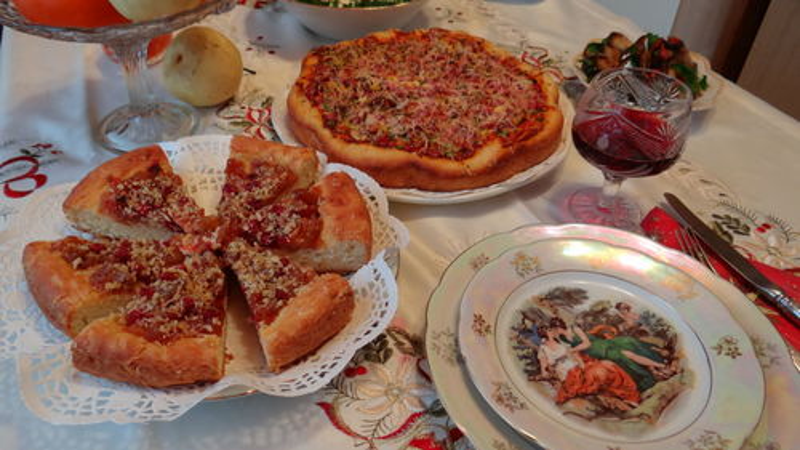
Measured in 3D, the distance from the golden pizza crust at (424, 165) to the deep dish pizza at (186, 268) is 23 cm.
Measured in 3D, the distance from the plate with cherub scene at (605, 351) to the white dinner plate at (458, 194) is 21 cm.
Along its longest axis, the golden pizza crust at (424, 165) measures 23 cm.
The distance from the camera to the golden pizza crust at (424, 165) comes out to 77 cm.
